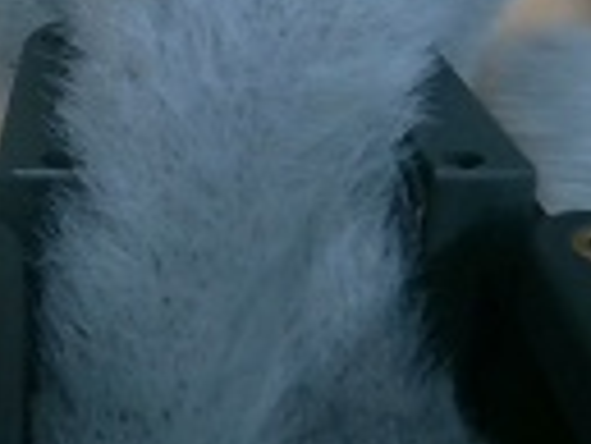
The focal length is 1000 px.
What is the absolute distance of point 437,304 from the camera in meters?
0.086

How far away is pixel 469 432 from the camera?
0.087 meters

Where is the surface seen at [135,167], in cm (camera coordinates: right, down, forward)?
(-1.3, -0.5, 8.2)

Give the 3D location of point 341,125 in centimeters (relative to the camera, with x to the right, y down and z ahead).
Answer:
(0.4, -0.8, 8.6)

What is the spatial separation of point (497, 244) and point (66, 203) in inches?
1.41

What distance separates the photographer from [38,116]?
9.0 cm

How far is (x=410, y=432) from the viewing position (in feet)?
0.282

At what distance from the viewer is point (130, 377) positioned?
0.266 feet

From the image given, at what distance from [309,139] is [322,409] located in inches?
0.88

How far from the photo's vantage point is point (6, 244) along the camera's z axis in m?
0.076

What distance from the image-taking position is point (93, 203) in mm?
82

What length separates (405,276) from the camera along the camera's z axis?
86 mm

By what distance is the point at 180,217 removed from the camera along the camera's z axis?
0.082 meters

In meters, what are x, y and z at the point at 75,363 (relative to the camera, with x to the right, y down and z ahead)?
(-0.018, 0.011, 0.081)

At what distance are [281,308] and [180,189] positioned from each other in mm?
13
